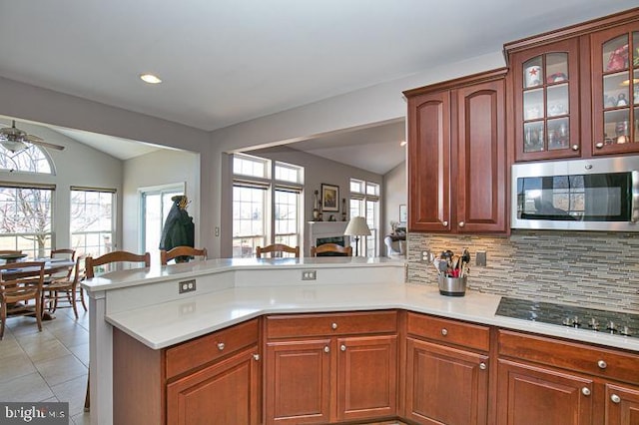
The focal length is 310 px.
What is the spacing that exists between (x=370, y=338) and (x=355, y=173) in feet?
21.2

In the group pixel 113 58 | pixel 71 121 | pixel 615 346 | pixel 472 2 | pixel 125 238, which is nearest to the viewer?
pixel 615 346

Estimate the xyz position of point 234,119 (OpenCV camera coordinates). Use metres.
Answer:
(-1.08, -1.18, 3.98)

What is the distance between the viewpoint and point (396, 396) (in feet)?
6.83

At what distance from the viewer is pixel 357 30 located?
82.0 inches

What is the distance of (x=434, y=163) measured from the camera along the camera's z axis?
2293 millimetres

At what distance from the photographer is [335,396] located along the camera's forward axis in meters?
2.02

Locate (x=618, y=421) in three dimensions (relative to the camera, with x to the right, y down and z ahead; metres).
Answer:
(1.41, 0.99, 1.48)

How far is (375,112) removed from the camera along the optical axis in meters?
2.92

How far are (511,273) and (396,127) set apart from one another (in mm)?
3466

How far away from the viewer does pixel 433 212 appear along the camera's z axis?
90.1 inches

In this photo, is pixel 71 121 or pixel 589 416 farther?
pixel 71 121

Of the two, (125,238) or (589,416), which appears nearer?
(589,416)

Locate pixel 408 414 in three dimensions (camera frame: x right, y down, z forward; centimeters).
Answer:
(58, 131, 204)

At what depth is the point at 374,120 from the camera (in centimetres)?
292

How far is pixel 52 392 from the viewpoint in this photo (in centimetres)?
258

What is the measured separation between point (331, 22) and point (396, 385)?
7.86ft

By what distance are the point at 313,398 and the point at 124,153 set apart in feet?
20.9

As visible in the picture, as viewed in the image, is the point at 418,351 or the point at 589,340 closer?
the point at 589,340

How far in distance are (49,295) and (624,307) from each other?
263 inches

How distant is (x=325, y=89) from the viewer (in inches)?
120

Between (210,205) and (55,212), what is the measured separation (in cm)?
374

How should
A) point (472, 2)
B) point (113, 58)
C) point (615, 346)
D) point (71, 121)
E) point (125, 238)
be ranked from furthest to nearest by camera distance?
point (125, 238)
point (71, 121)
point (113, 58)
point (472, 2)
point (615, 346)
